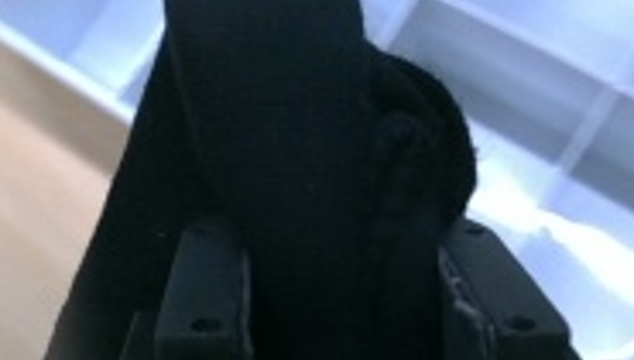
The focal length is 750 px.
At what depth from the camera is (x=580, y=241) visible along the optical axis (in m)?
0.25

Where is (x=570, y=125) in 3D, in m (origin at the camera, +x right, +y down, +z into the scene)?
(0.080, -0.017, 0.245)

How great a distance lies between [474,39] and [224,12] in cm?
15.4

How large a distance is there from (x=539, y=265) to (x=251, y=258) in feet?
0.59

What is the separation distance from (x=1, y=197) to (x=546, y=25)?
0.705ft

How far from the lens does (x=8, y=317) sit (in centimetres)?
27.7

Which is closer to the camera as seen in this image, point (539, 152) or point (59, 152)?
point (539, 152)

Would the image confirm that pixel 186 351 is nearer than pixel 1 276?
Yes

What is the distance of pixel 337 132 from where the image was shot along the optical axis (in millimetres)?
90

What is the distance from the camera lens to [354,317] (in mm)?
89

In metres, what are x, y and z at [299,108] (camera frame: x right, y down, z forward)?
(-0.002, -0.008, 0.090)

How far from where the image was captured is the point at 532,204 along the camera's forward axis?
25.5cm

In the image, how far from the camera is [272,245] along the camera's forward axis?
0.292ft

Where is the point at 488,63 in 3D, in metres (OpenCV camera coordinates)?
(0.054, -0.036, 0.242)

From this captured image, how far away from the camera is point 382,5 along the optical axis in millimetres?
256

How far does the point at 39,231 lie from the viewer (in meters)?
0.28

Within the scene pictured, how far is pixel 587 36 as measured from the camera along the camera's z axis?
0.27 metres

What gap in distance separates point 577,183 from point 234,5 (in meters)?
0.19

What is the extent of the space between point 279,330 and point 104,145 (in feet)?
0.71

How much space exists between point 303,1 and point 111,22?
0.745 feet

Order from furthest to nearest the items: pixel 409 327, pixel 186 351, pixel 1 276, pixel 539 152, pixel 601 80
1. pixel 1 276
2. pixel 539 152
3. pixel 601 80
4. pixel 409 327
5. pixel 186 351

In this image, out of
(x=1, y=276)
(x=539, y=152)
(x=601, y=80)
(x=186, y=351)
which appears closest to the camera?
(x=186, y=351)

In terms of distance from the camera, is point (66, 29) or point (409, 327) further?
point (66, 29)
